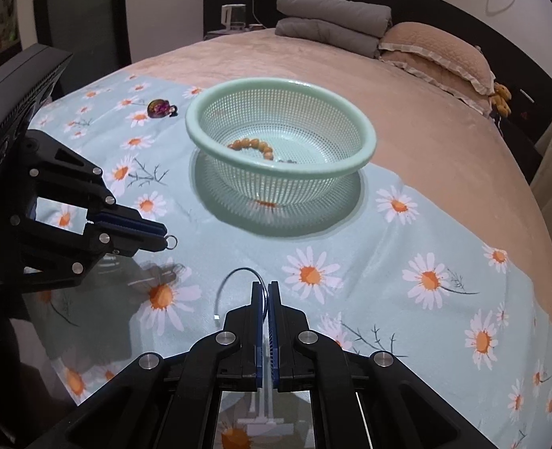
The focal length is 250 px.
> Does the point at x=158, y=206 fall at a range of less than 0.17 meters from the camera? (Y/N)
N
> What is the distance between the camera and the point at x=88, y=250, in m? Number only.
0.113
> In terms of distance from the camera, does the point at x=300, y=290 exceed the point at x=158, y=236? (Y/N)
Y
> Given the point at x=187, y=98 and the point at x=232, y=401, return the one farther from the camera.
point at x=187, y=98
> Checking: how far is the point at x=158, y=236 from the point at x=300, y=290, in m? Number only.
0.123
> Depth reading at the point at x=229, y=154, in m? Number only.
0.191
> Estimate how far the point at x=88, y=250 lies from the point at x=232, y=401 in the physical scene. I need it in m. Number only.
0.140
